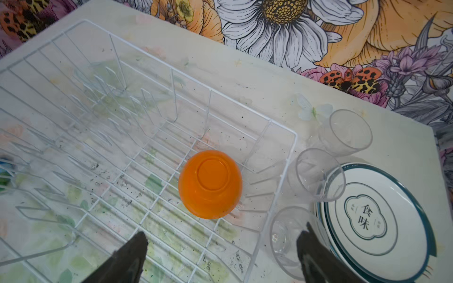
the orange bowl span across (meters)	0.106
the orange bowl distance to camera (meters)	0.243
